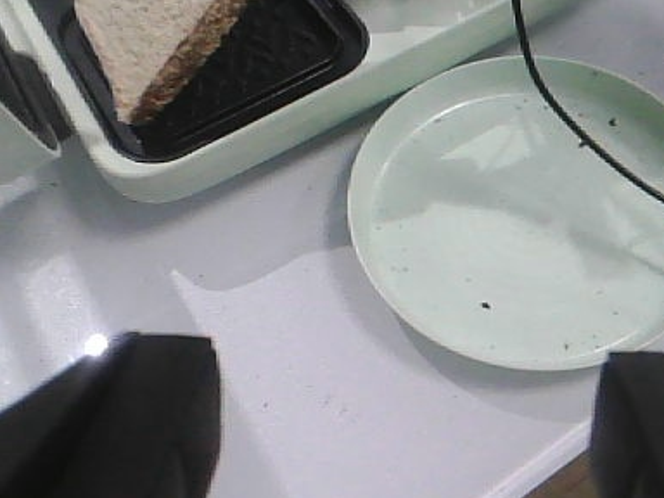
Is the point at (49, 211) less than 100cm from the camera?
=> yes
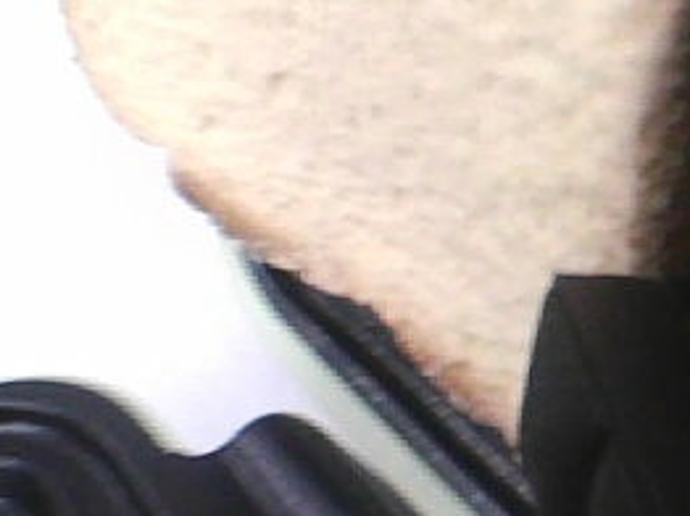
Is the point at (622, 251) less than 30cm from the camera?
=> yes
